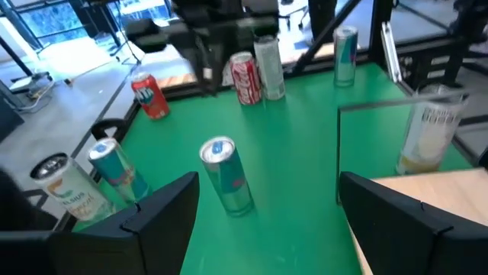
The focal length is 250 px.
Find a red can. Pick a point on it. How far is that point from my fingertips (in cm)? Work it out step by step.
Where the fingertips would meet: pixel (269, 183), depth ≈ 11.0 cm
Red can: pixel (149, 96), depth ≈ 66.2 cm
Forward = object depth - fingertip depth = 66.2 - 11.0 = 55.2 cm
Right of the fingertips ≈ -26.9 cm
Down from the fingertips ≈ -13.6 cm
Total distance = √(forward² + right² + down²) = √(55.2² + (-26.9)² + (-13.6)²) = 62.9 cm
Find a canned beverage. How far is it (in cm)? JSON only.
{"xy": [58, 174], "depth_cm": 35.7}
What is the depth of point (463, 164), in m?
0.39
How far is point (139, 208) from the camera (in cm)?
7.2
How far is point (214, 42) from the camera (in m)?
0.29
